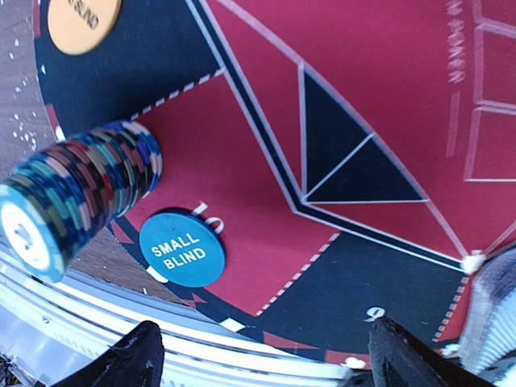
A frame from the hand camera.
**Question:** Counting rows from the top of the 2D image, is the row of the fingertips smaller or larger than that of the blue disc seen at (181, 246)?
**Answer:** The row number is larger for the fingertips.

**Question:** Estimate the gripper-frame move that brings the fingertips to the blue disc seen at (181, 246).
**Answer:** Looks like 4.3 centimetres to the left, 0.7 centimetres up and 5.1 centimetres forward.

